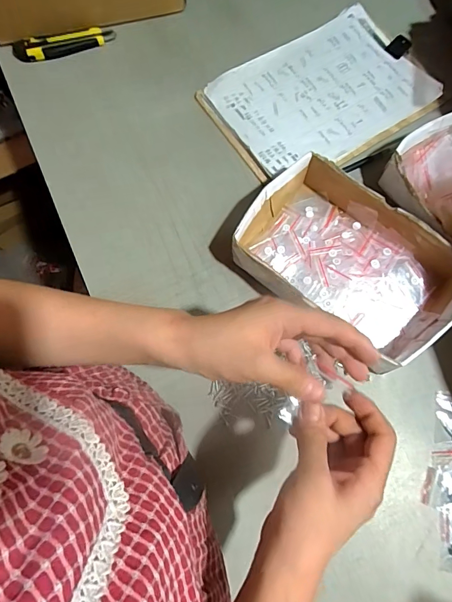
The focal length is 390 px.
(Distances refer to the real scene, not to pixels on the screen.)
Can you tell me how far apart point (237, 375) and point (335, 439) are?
11.5cm

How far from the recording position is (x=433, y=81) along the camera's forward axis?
54.8 cm

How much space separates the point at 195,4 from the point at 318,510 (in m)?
0.73

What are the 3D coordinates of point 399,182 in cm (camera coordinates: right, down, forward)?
(22.0, -14.9, 48.4)

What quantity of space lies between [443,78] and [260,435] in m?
0.56

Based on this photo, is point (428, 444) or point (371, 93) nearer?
point (428, 444)

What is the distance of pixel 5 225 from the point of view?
50.65 inches

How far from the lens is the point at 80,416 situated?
255mm

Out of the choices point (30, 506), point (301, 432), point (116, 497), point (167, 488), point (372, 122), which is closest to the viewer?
point (30, 506)

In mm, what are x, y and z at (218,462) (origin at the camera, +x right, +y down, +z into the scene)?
(-8, 187, 451)

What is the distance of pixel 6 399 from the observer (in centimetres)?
25.5

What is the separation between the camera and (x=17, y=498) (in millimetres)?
201

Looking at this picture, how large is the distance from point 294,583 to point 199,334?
17.8 cm

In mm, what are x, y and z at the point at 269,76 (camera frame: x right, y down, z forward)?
(66, -334, 570)

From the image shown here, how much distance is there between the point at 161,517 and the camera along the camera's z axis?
9.71 inches

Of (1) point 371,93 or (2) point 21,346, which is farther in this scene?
(1) point 371,93

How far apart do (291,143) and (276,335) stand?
35.3cm

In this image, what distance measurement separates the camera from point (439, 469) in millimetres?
436

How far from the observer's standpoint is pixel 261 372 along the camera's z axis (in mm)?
288

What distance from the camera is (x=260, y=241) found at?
0.51 m

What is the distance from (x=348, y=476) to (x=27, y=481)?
0.21m

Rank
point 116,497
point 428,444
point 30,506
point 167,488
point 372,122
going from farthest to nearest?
point 372,122
point 428,444
point 167,488
point 116,497
point 30,506

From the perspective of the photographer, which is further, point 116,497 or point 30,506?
point 116,497
